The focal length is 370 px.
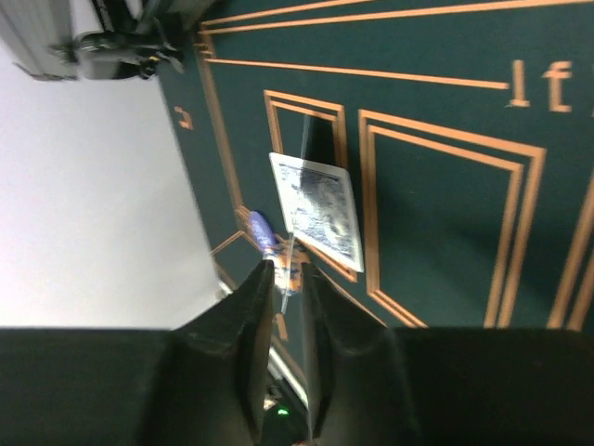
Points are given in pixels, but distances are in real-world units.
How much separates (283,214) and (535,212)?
193 millimetres

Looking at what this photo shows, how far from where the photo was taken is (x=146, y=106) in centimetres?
53.9

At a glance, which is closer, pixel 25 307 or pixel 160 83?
pixel 160 83

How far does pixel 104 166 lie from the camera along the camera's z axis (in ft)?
1.777

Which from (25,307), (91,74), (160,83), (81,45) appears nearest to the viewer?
(81,45)

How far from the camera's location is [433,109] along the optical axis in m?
0.126

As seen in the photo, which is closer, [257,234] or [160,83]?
[257,234]

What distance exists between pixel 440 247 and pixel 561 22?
8.5 centimetres

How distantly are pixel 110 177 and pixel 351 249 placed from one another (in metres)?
0.470

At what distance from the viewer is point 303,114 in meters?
0.201

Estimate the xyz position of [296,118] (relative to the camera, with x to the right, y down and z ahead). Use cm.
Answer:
(0.1, -5.9, 21.0)

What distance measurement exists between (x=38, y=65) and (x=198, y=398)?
0.369 m

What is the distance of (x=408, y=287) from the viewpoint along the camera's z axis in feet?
0.583

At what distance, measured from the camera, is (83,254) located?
1.881 feet

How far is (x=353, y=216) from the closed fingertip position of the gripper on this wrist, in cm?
6.3

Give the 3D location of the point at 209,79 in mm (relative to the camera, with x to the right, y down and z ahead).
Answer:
(-73, -122, 312)

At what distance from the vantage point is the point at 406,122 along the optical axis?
138mm

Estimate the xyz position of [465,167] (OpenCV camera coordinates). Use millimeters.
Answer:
(58, -18, 124)

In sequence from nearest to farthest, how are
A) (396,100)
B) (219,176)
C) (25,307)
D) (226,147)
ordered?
1. (396,100)
2. (226,147)
3. (219,176)
4. (25,307)

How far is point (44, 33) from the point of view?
0.224 meters

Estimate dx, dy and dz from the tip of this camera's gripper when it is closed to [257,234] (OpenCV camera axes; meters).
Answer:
(-0.032, -0.007, 0.195)

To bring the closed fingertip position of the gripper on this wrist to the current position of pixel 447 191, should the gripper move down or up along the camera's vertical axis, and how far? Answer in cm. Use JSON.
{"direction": "up", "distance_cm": 3.0}

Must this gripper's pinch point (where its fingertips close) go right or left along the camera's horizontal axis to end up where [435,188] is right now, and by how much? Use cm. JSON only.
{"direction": "right", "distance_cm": 5.6}

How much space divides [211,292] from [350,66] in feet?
2.112

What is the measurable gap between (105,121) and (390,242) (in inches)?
19.35

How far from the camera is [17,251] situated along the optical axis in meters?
0.524

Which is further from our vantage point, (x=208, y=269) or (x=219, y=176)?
(x=208, y=269)
